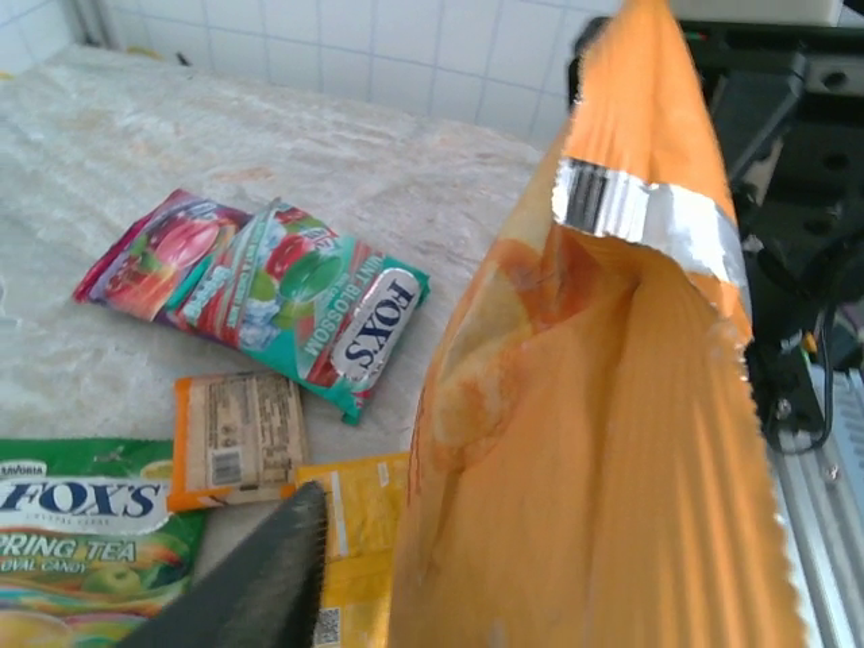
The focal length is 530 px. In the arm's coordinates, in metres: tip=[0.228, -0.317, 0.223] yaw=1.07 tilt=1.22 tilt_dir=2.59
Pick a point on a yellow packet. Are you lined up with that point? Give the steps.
Yellow packet: at (354, 532)
Going straight down, the gripper lands: below the picture
Gap right in the picture: about -0.020 m
Gap up in the picture: about 0.065 m
Picture right, in the arm's axes = (cos(yaw), sin(yaw)) = (cos(1.07), sin(1.07)) = (0.480, 0.877)
Picture up, in the arm's axes = (-sin(yaw), cos(yaw)) = (-0.877, 0.480)
Move = gap right * picture right + gap up * picture up = -0.020 * (0.480, 0.877) + 0.065 * (-0.877, 0.480) = (-0.067, 0.014) m
Goal = tip + move = (0.228, -0.317) + (-0.067, 0.014) = (0.161, -0.303) m
Length of the move = sqrt((-0.067)^2 + 0.014^2) = 0.068 m
Lined up (within 0.02 m)? 0.068 >= 0.02, so no
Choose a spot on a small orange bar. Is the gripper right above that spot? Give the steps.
Small orange bar: at (235, 439)
Going straight down, the gripper lands: below the picture
Gap right in the picture: about -0.095 m
Gap up in the picture: about 0.121 m
Picture right, in the arm's axes = (cos(yaw), sin(yaw)) = (cos(1.07), sin(1.07)) = (0.480, 0.877)
Picture up, in the arm's axes = (-sin(yaw), cos(yaw)) = (-0.877, 0.480)
Move = gap right * picture right + gap up * picture up = -0.095 * (0.480, 0.877) + 0.121 * (-0.877, 0.480) = (-0.152, -0.025) m
Goal = tip + move = (0.228, -0.317) + (-0.152, -0.025) = (0.076, -0.342) m
Length of the move = sqrt((-0.152)^2 + (-0.025)^2) = 0.154 m
Lined up (within 0.02 m)? 0.154 >= 0.02, so no
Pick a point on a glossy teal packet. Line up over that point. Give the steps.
Glossy teal packet: at (317, 304)
Going straight down, the gripper lands: below the picture
Gap right in the picture: about -0.058 m
Gap up in the picture: about 0.211 m
Picture right, in the arm's axes = (cos(yaw), sin(yaw)) = (cos(1.07), sin(1.07)) = (0.480, 0.877)
Picture up, in the arm's axes = (-sin(yaw), cos(yaw)) = (-0.877, 0.480)
Move = gap right * picture right + gap up * picture up = -0.058 * (0.480, 0.877) + 0.211 * (-0.877, 0.480) = (-0.213, 0.050) m
Goal = tip + move = (0.228, -0.317) + (-0.213, 0.050) = (0.015, -0.267) m
Length of the move = sqrt((-0.213)^2 + 0.050^2) = 0.219 m
Lined up to begin with (within 0.02 m)? 0.219 >= 0.02, so no
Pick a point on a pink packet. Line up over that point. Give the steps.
Pink packet: at (149, 250)
Going straight down, the gripper lands: below the picture
Gap right in the picture: about -0.184 m
Gap up in the picture: about 0.255 m
Picture right, in the arm's axes = (cos(yaw), sin(yaw)) = (cos(1.07), sin(1.07)) = (0.480, 0.877)
Picture up, in the arm's axes = (-sin(yaw), cos(yaw)) = (-0.877, 0.480)
Move = gap right * picture right + gap up * picture up = -0.184 * (0.480, 0.877) + 0.255 * (-0.877, 0.480) = (-0.312, -0.039) m
Goal = tip + move = (0.228, -0.317) + (-0.312, -0.039) = (-0.084, -0.356) m
Length of the move = sqrt((-0.312)^2 + (-0.039)^2) = 0.314 m
Lined up to begin with (within 0.02 m)? 0.314 >= 0.02, so no
